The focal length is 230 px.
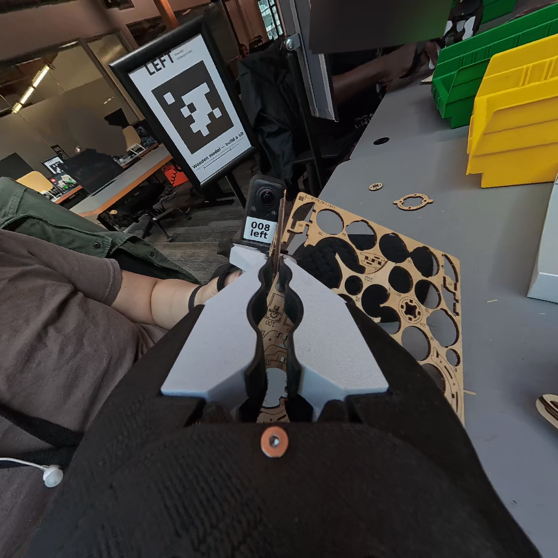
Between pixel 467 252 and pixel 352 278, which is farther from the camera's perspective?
pixel 467 252

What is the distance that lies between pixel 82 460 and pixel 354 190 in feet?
1.59

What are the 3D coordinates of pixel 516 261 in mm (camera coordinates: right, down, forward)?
(242, -17, 238)

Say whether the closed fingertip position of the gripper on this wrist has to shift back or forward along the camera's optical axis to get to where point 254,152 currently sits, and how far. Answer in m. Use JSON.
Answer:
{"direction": "forward", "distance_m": 0.587}

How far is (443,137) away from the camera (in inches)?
18.48

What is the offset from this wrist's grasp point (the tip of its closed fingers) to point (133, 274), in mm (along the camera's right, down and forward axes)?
(-259, 6, 266)

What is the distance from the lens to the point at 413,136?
51.9cm

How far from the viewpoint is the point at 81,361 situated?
270 millimetres

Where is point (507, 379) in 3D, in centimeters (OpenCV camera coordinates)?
(17.6, 7.8, 18.0)

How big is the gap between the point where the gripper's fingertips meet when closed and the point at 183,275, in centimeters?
58.0

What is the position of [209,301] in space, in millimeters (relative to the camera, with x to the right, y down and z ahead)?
(-29, 10, 98)

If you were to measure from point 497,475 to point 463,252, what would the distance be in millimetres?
209

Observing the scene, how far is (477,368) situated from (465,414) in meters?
0.04

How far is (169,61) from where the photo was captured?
0.54m

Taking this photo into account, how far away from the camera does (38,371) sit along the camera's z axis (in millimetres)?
242

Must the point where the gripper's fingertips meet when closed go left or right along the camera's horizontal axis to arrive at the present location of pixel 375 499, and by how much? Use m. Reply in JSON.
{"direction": "right", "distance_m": 0.019}

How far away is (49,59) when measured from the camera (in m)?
4.15

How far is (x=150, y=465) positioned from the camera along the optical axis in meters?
0.05

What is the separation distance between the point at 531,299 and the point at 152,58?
0.79m

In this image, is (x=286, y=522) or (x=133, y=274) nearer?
(x=286, y=522)

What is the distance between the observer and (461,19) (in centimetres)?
61.9

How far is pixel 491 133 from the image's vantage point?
0.27 m

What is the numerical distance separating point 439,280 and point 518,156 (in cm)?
22.9

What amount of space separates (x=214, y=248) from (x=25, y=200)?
1.59 metres

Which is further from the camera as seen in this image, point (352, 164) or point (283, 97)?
point (283, 97)

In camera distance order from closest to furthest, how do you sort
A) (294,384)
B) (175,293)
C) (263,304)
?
(294,384)
(263,304)
(175,293)

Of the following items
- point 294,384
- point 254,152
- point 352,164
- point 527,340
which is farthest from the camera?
point 254,152
